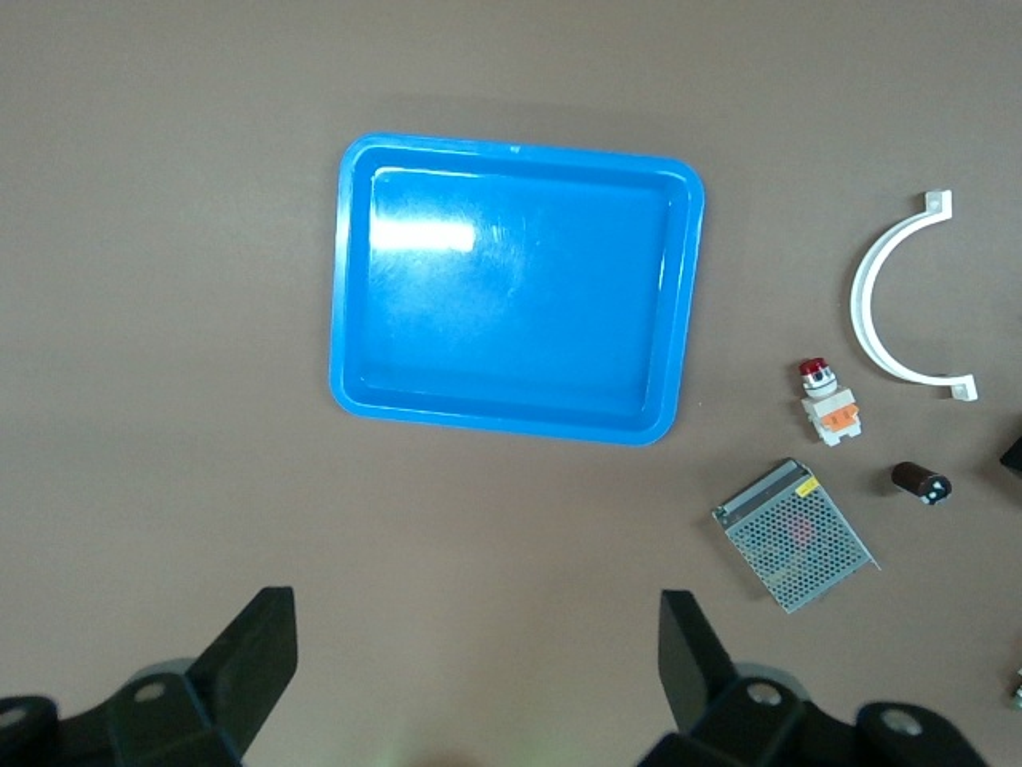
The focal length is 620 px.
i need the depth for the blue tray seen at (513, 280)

The range from the camera to the blue tray seen at (513, 280) is 59.6 centimeters.

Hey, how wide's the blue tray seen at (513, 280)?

From the image, the width of the blue tray seen at (513, 280) is estimated at 32.8 centimeters.

